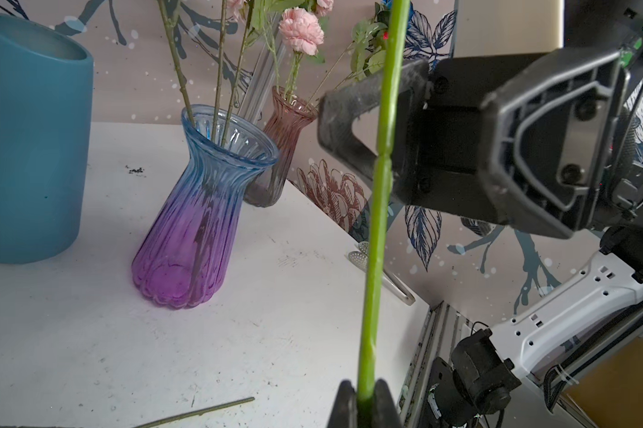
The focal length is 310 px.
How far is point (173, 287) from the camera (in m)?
0.363
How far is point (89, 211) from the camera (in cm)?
42.0
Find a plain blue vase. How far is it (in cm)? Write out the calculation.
Location: (17, 143)
Edges: (6, 263), (34, 22)
Size in pixels = sqrt((34 - 6)**2 + (263 - 22)**2) = 243 px
Real size ~ 22.3 cm
Distance from the camera = focal length * real size / size in pixels = 310 * 22.3 / 243 = 28.4 cm
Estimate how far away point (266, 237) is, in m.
0.586
